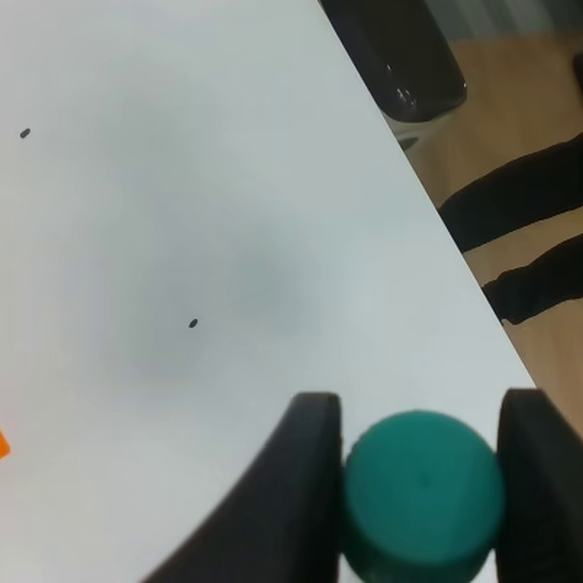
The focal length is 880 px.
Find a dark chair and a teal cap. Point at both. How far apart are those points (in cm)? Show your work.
Dark chair: pixel (386, 34), depth: about 118.2 cm
Teal cap: pixel (424, 495), depth: about 10.4 cm
Difference across the image: about 29.3 cm
Depth difference = 118.2 - 10.4 = 107.8 cm
Distance = sqrt(difference across the image^2 + depth difference^2) = sqrt(29.3^2 + 107.8^2) = 111.7 cm
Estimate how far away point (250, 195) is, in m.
0.558
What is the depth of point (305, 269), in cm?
56.6
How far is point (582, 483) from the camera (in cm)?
8.9
